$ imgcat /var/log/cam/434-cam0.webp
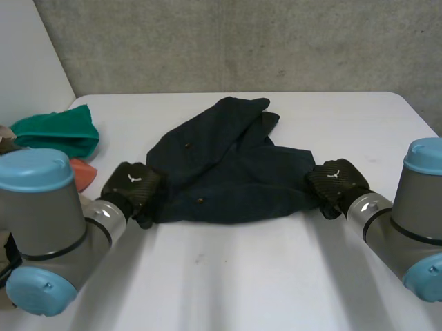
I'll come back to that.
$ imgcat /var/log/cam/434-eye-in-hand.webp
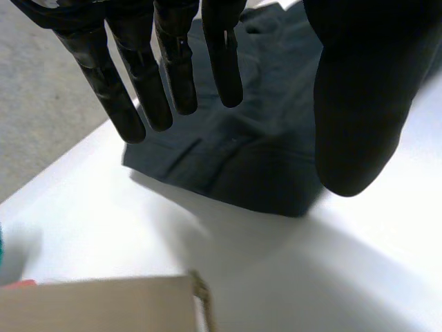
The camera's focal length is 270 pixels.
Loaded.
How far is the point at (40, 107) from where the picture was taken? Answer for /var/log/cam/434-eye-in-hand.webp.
Maybe 57 cm.

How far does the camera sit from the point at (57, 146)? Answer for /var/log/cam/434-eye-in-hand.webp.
61 cm or so.

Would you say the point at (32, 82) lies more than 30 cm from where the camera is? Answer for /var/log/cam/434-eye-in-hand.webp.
Yep.

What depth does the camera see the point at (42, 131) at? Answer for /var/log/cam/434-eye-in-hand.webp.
Somewhere near 59 cm.

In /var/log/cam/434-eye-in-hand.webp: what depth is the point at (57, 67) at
Maybe 57 cm.

